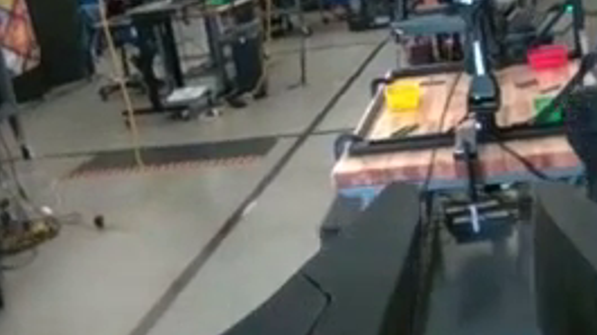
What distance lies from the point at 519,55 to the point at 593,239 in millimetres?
2748

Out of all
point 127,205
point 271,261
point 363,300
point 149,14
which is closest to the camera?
point 363,300

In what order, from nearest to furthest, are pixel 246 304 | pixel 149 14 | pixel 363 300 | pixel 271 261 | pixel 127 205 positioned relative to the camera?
pixel 363 300
pixel 246 304
pixel 271 261
pixel 127 205
pixel 149 14

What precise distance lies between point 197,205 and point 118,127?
216.7 centimetres

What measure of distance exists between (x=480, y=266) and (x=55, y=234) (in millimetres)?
2582

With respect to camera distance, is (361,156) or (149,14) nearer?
(361,156)

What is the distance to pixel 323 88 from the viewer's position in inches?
252.11

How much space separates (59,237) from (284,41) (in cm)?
303.8

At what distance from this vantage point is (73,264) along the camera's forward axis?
396.3cm

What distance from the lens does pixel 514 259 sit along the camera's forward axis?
9.204 feet

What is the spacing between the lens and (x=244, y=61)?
649.4cm

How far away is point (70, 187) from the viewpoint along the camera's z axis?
17.083 ft

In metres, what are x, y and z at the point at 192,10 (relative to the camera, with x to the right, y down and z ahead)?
(-0.849, -1.295, 6.068)

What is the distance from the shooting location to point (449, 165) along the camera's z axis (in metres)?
1.840

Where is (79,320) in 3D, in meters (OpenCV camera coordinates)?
(-0.911, 0.641, 3.371)

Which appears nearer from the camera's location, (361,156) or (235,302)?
(361,156)

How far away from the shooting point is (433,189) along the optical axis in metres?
1.871

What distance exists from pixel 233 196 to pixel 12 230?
1.215 meters

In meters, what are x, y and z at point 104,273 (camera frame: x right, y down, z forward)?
(-0.918, 0.501, 3.798)

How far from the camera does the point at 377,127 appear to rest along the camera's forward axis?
86.80 inches

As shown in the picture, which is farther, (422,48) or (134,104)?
(134,104)

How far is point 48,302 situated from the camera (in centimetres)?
359.6

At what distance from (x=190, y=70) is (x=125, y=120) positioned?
2.252ft
